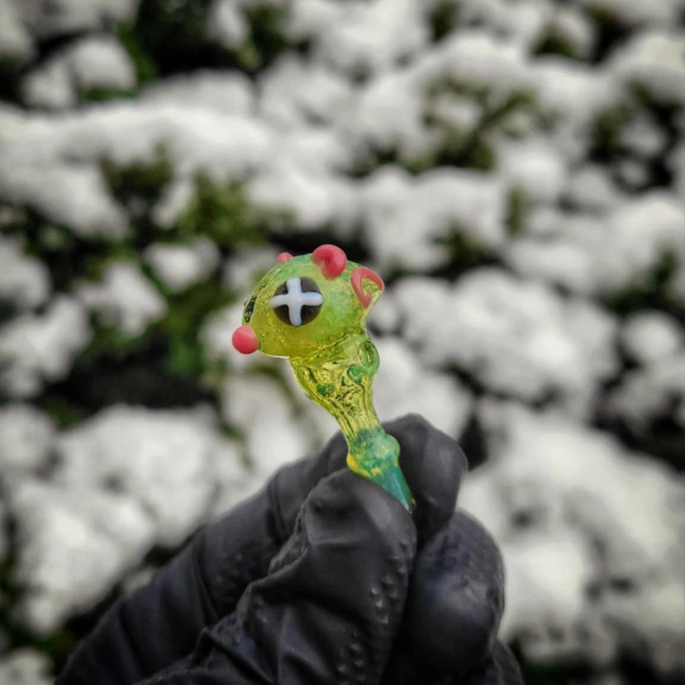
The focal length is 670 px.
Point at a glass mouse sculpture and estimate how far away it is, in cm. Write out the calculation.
Location: (328, 350)
Edges: (284, 253), (408, 508)
Apparent size = sqrt((408 - 284)^2 + (508 - 253)^2) = 284 px
Physical size ≈ 5.8 cm
Distance = focal length * physical size / apparent size = 670 * 5.8 / 284 = 13.7 cm
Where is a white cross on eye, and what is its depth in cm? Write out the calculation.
Location: (296, 300)
Edges: (268, 304), (322, 296)
Apparent size = sqrt((322 - 268)^2 + (304 - 296)^2) = 55 px
Physical size ≈ 1.0 cm
Distance = focal length * physical size / apparent size = 670 * 1.0 / 55 = 12.2 cm
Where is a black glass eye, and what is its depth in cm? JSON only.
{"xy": [297, 301], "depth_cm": 12.7}
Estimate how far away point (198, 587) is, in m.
0.190
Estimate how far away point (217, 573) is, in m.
0.186
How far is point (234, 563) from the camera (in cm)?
18.5
